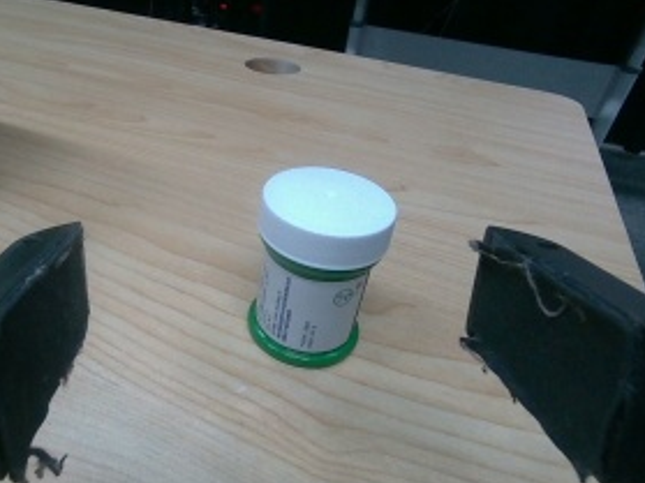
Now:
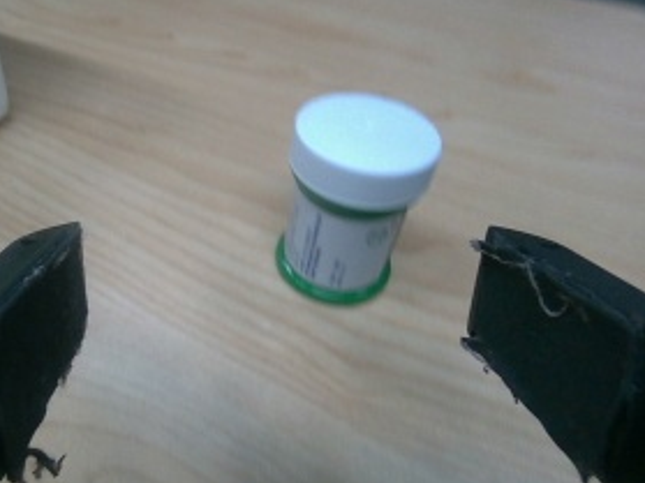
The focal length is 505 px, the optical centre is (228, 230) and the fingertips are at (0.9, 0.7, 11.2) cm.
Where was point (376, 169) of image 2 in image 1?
[340, 232]
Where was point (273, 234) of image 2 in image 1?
[245, 301]
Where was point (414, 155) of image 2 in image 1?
[374, 219]
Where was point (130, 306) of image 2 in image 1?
[105, 374]
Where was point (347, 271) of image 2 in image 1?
[317, 332]
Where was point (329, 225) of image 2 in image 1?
[298, 287]
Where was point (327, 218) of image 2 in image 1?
[296, 280]
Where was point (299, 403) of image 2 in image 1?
[276, 465]
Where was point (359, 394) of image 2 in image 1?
[335, 454]
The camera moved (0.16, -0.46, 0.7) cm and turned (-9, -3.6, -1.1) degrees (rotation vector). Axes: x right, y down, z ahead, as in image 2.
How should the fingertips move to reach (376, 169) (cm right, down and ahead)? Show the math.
Same point in image 1: (340, 232)
Lens distortion: small
Without the rotation = (340, 232) rotated by (9, 3.6, 1.1) degrees = (376, 154)
Shift in y = 154 - 169 = -15 px
Pixels from centre = 154 - 230 = -76 px
Depth = (focal length × move down - pixels from centre × move ahead) / shift = (505 × (-0.46) - (-76) × 0.7) / (-15) = (-232.3 - (-53.2)) / (-15) = -179.1 / (-15) = 11.9 cm
Right of the camera = (x - centre x) × depth / focal length = (376 - 228) × 11.9 / 505 = 3.5 cm
Down from the camera = (y - centre y) × depth / focal length = (169 - 230) × 11.9 / 505 = -1.4 cm
Offset = (right, down, depth) - fingertips = (3.5, -1.4, 11.9) - (0.9, 0.7, 11.2) = (2.6, -2.1, 0.7) cm
Between the fingers? no
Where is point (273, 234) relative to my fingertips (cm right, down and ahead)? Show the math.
Same point in image 1: (245, 301)
Lens distortion: small
Without the rotation = (245, 301) rotated by (9, 3.6, 1.1) degrees = (276, 222)
Shift in y = 222 - 234 = -12 px
Pixels from centre = 222 - 230 = -8 px
Depth = (focal length × move down - pixels from centre × move ahead) / shift = (505 × (-0.46) - (-8) × 0.7) / (-12) = (-232.3 - (-5.6)) / (-12) = -226.7 / (-12) = 18.9 cm
Right of the camera = (x - centre x) × depth / focal length = (273 - 228) × 18.9 / 505 = 1.7 cm
Down from the camera = (y - centre y) × depth / focal length = (234 - 230) × 18.9 / 505 = 0.1 cm
Offset = (right, down, depth) - fingertips = (1.7, 0.1, 18.9) - (0.9, 0.7, 11.2) = (0.8, -0.6, 7.7) cm
Between the fingers? no
